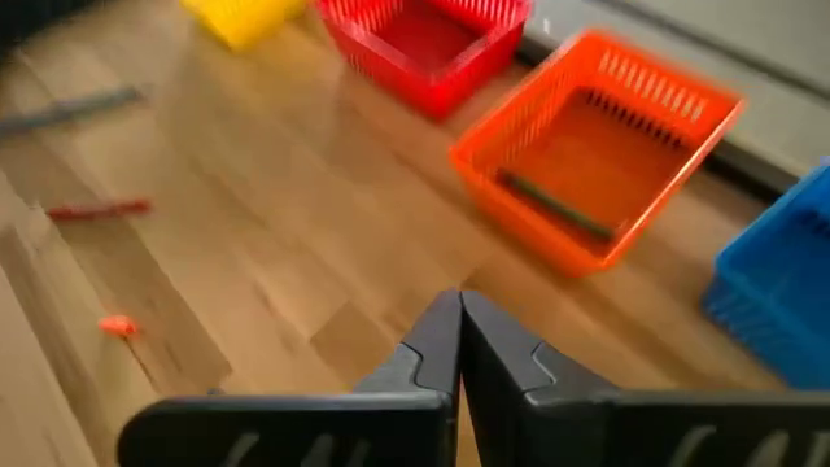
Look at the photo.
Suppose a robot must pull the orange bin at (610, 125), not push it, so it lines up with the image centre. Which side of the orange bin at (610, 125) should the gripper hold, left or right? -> left
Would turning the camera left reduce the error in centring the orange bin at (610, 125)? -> no
